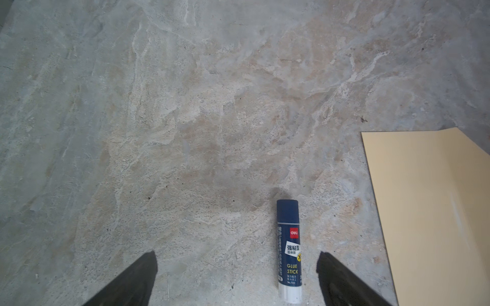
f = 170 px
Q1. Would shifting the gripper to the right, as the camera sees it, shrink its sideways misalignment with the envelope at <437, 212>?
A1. Yes.

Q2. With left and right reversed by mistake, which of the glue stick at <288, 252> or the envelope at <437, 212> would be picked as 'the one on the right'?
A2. The glue stick.

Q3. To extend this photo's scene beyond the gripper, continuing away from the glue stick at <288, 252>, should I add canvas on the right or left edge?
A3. Left.

